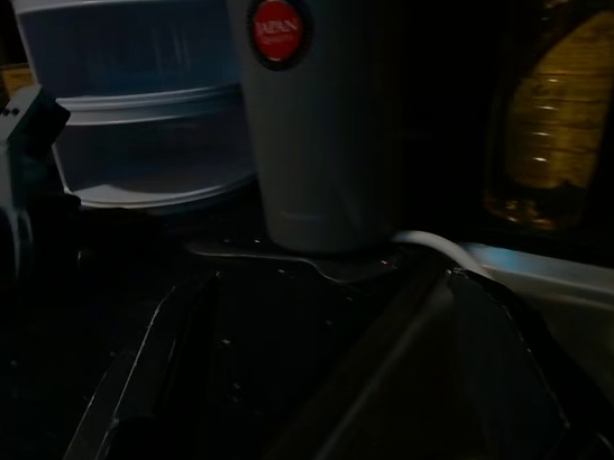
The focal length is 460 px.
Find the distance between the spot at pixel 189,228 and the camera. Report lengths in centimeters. Estimated at 40.0 cm.
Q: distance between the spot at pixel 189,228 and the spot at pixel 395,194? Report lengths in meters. 0.185 m or so.
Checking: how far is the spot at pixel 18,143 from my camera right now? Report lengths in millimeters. It's 279 mm away.
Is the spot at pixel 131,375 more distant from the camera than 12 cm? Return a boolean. False
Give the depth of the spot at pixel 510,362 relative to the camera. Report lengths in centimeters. It's about 8.0 cm away.
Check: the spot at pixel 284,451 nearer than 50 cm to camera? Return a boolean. True
